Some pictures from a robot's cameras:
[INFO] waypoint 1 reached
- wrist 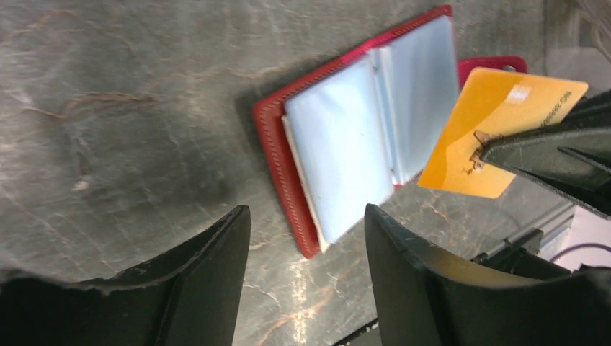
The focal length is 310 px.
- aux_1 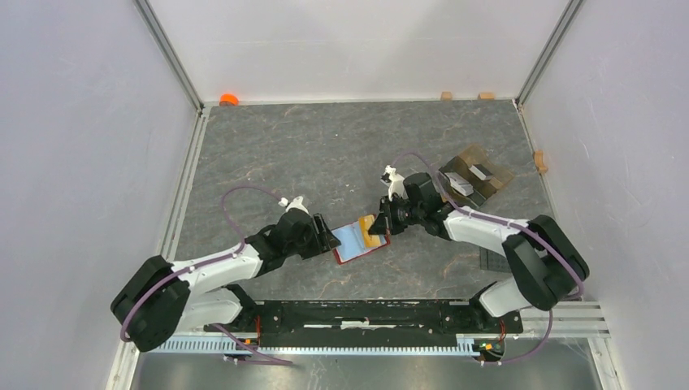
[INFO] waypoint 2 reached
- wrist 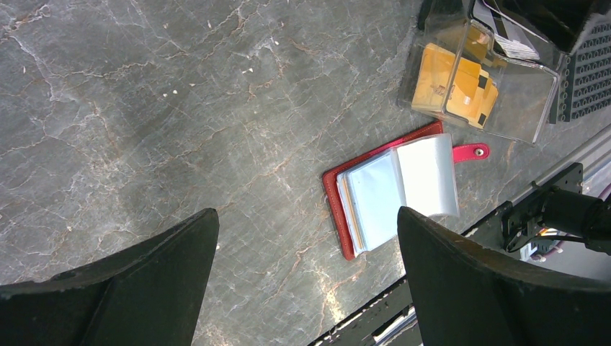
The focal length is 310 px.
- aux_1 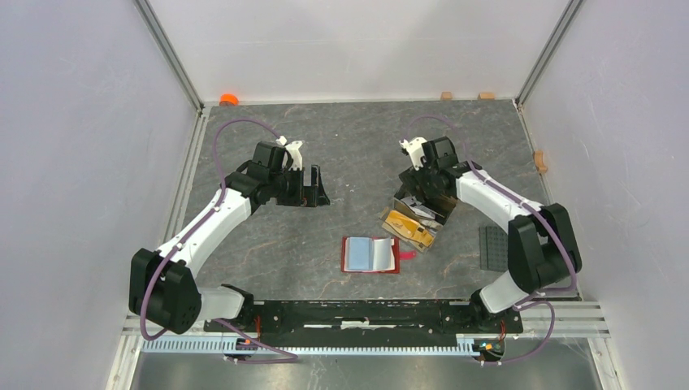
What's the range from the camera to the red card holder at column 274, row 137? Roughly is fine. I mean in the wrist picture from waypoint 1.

15 cm.

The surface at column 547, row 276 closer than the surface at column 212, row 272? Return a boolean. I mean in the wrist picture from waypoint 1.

False

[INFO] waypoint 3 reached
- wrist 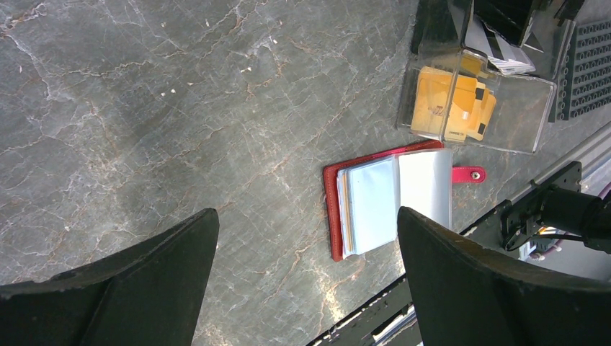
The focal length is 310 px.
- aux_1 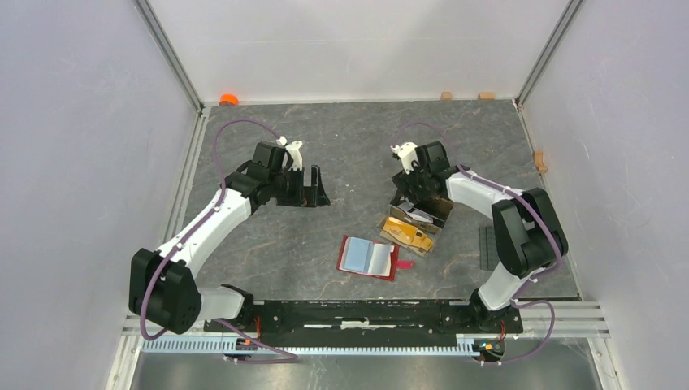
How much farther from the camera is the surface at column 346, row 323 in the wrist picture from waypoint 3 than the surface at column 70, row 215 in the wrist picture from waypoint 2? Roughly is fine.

14 cm.

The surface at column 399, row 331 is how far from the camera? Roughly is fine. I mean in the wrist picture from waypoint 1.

9 cm.

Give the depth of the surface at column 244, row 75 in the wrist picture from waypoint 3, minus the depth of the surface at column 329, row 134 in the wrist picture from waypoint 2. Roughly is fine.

-5 cm.

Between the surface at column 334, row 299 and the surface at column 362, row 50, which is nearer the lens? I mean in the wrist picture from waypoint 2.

The surface at column 362, row 50.

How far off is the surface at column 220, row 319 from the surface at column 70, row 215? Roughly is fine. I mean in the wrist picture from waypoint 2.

15 cm.

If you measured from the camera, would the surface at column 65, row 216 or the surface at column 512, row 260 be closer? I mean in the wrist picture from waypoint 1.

The surface at column 65, row 216.

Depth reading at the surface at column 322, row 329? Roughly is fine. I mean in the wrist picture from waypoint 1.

23 cm.

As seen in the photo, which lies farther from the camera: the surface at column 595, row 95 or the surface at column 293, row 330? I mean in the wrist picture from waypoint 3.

The surface at column 595, row 95.

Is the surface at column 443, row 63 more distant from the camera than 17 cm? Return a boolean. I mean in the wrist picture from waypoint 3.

True

